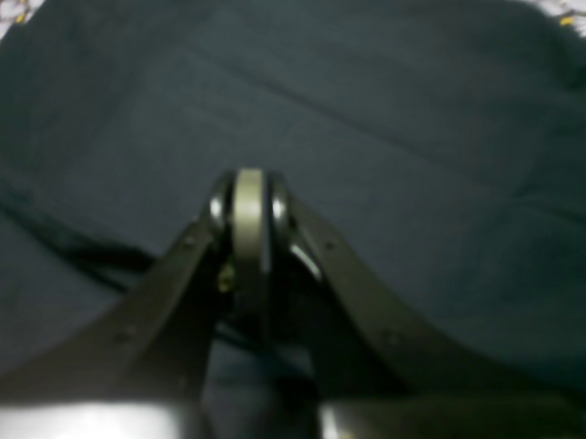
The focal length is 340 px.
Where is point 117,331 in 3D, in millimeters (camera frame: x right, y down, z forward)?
(-30, 19, 55)

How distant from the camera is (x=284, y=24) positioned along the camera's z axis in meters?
0.226

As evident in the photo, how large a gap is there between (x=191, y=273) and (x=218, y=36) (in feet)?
0.690

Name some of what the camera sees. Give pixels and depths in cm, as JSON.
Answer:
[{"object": "dark cloth", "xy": [421, 153], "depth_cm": 18.2}]

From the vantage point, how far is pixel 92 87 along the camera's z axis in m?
0.218

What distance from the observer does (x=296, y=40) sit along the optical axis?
220 millimetres

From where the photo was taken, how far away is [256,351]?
0.144 meters

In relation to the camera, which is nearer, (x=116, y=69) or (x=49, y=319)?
(x=49, y=319)

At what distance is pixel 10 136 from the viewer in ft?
0.671

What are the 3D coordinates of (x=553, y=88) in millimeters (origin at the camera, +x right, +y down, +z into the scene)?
(138, -69, 192)

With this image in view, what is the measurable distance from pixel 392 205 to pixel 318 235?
0.313 ft

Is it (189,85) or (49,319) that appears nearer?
(49,319)

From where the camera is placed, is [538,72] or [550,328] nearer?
[550,328]

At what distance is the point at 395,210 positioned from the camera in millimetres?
170

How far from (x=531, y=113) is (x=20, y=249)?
0.281 meters

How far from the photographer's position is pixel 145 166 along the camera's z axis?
189 mm

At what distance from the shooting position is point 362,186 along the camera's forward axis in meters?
0.176

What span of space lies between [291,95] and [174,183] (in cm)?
8.6
